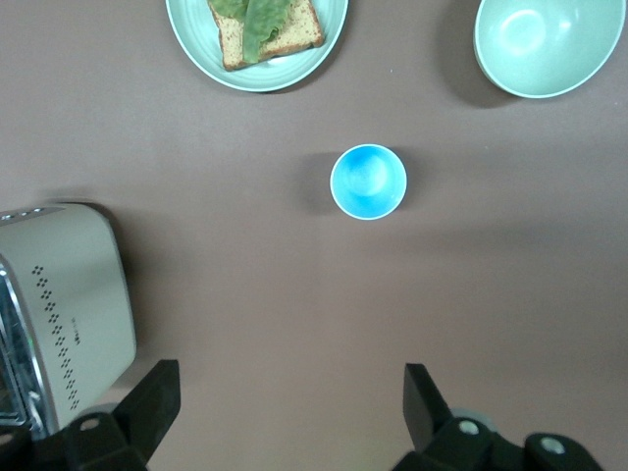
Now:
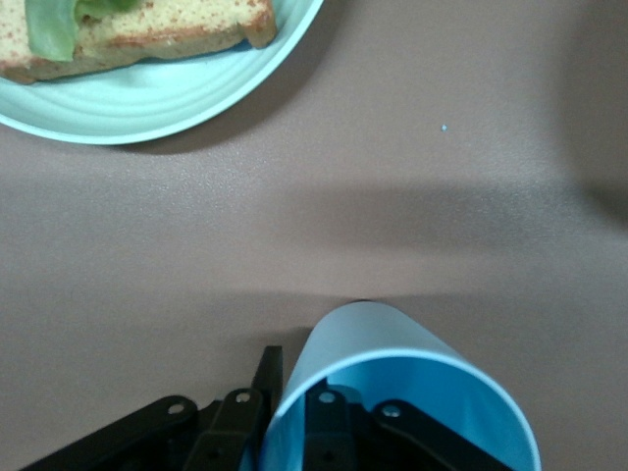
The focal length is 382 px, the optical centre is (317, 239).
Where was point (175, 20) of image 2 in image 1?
[288, 42]
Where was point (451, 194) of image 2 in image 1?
[396, 97]
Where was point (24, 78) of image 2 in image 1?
[231, 69]
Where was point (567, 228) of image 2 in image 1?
[444, 106]
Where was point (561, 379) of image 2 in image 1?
[448, 170]
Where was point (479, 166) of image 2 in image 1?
[406, 84]
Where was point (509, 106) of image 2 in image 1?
[416, 58]
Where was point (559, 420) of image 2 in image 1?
[449, 188]
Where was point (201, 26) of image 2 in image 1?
[298, 44]
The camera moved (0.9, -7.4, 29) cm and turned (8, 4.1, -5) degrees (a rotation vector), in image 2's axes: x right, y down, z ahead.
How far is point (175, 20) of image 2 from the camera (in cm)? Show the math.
In image 1: (288, 42)
Lens distortion: small
Without the rotation = (288, 42) rotated by (-8, -4.1, 5) degrees = (277, 102)
Shift in x = 277 − 175 = 102 px
Pixels from centre = 277 − 317 = -40 px
Depth = (focal length × move right − pixels from centre × move ahead) / shift = (382 × 0.9 − (-40) × 29) / 102 = (343.8 − (-1160)) / 102 = 1503.8 / 102 = 14.7 cm
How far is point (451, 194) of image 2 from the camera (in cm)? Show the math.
In image 1: (396, 97)
Lens distortion: small
Without the rotation = (396, 97) rotated by (-8, -4.1, 5) degrees = (375, 162)
Shift in x = 375 − 451 = -76 px
Pixels from centre = 375 − 317 = 58 px
Depth = (focal length × move right − pixels from centre × move ahead) / shift = (382 × 0.9 − 58 × 29) / (-76) = (343.8 − 1682) / (-76) = -1338.2 / (-76) = 17.6 cm
